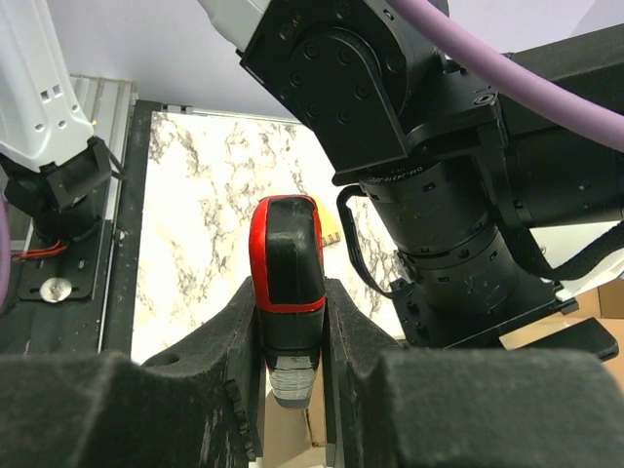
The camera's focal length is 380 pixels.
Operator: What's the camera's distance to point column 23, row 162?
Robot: ~32 cm
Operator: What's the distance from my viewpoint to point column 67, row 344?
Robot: ~39 cm
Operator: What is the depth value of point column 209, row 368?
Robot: ~6 cm
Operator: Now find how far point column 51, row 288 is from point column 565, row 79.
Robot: ~48 cm
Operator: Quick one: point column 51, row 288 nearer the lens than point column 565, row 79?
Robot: nope
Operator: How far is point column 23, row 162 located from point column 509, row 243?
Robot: ~38 cm
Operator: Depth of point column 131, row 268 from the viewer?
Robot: ~46 cm
